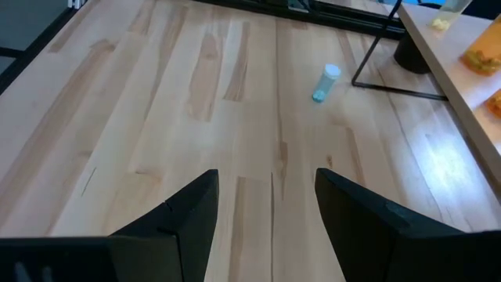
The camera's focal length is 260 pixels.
Which way across the photo must the yellowish bottle seen at x=481, y=58 be dragged so that it reaches the white cap seen at x=331, y=71? Answer right or left.
left
Retreating from the white cap seen at x=331, y=71: gripper down or up in the image?
down
